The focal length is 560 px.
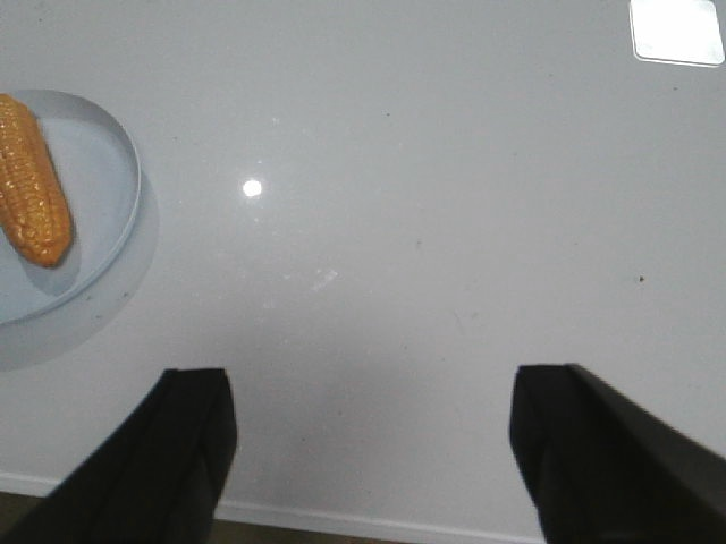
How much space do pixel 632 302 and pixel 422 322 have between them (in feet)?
0.455

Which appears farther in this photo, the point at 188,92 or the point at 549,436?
the point at 188,92

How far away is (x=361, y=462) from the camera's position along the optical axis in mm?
328

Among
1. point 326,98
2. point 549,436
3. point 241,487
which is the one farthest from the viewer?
point 326,98

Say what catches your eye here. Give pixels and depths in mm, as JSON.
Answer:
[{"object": "corn", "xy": [35, 198], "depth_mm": 362}, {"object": "plate", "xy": [109, 215], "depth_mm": 397}]

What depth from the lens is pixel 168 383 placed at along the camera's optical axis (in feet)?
0.346

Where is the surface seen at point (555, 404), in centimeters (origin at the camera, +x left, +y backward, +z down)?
(-3.4, -9.8, 2.5)

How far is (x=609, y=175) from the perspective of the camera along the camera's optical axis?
41.1cm

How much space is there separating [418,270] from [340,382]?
0.301ft

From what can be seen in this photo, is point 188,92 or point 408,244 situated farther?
point 188,92

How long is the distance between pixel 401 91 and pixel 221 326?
23.0cm

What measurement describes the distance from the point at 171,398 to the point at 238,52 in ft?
1.361

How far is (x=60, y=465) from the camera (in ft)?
1.073

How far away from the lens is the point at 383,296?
371 mm

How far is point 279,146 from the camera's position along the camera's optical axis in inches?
16.59

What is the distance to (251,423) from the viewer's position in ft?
1.105

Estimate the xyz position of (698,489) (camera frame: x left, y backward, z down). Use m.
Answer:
(-0.043, -0.072, 0.029)

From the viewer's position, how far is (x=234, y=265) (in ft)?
1.247
